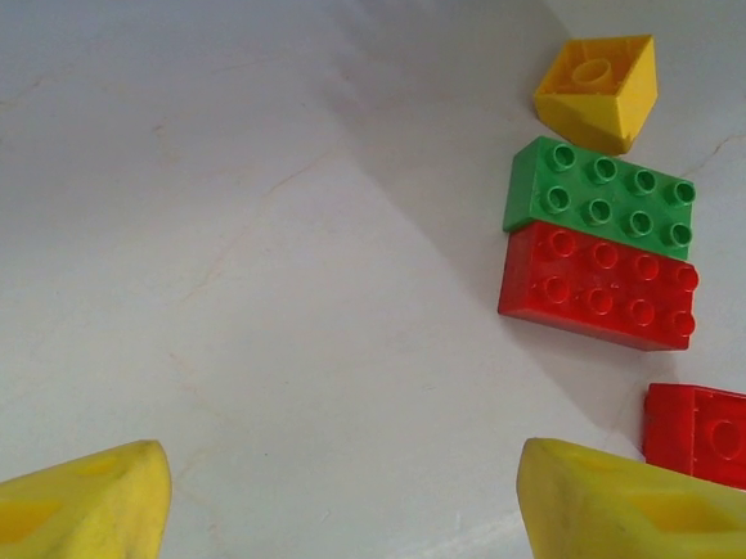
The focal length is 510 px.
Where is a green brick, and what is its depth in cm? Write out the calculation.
Location: (567, 185)
Opposite edges: (511, 181), (691, 211)
Size in pixels = √((691 - 511)² + (211 - 181)²) = 182 px
Actual size ≈ 6.6 cm
Distance from the camera = focal length × actual size / size in pixels = 510 × 6.6 / 182 = 18.5 cm
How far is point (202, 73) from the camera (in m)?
0.18
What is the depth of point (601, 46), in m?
0.19
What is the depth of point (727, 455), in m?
0.17
